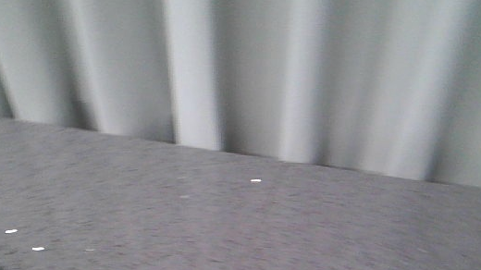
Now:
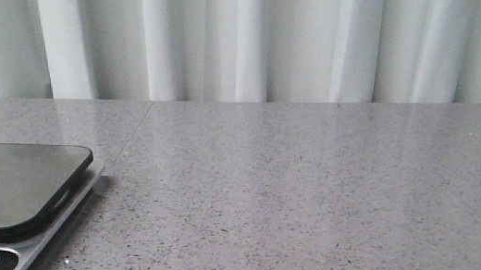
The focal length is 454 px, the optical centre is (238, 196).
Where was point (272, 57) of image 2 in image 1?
[447, 127]
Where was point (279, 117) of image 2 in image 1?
[444, 227]
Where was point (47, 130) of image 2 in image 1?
[161, 219]
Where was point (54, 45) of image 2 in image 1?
[178, 91]
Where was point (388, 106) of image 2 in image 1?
out of view
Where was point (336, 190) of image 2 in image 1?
out of view
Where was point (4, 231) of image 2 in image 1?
out of view
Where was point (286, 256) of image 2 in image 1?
out of view
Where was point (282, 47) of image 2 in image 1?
[464, 117]
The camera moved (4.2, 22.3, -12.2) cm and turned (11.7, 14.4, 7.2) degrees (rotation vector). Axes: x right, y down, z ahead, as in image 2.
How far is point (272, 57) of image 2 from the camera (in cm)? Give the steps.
Match in image 1: (447, 127)
Lens distortion: small
With the camera's turn undone = (447, 127) rotated by (-11.7, -14.4, -7.2) degrees = (315, 206)
Shift in y = 206 - 57 = 149 px
Pixels from centre = 206 - 196 = 10 px
Depth = (focal length * move down - pixels from centre * move ahead) / shift = (454 * 22.3 - 10 * (-12.2)) / 149 = (10124.2 - (-122)) / 149 = 10246.2 / 149 = 68.8 cm
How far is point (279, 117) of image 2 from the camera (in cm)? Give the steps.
Match in image 1: (444, 227)
Lens distortion: small
With the camera's turn undone = (444, 227) rotated by (-11.7, -14.4, -7.2) degrees = (330, 299)
Shift in y = 299 - 117 = 182 px
Pixels from centre = 299 - 196 = 103 px
Depth = (focal length * move down - pixels from centre * move ahead) / shift = (454 * 22.3 - 103 * (-12.2)) / 182 = (10124.2 - (-1256.6)) / 182 = 11380.8 / 182 = 62.5 cm
